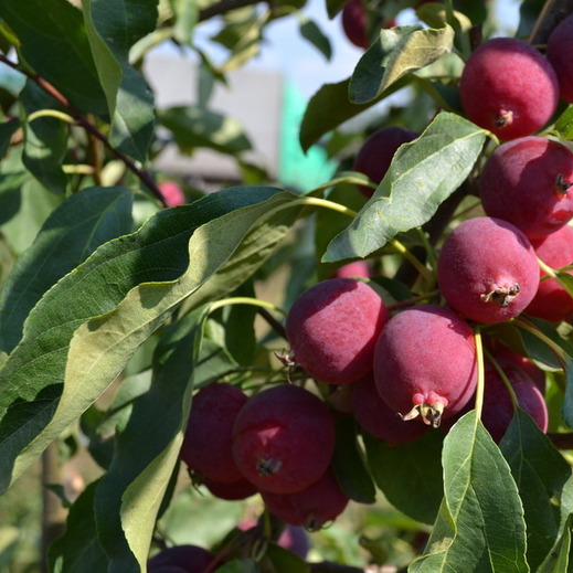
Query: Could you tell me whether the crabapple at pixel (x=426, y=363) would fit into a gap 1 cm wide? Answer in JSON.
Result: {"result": false}
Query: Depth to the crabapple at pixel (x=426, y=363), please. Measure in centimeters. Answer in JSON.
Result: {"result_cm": 38.8}
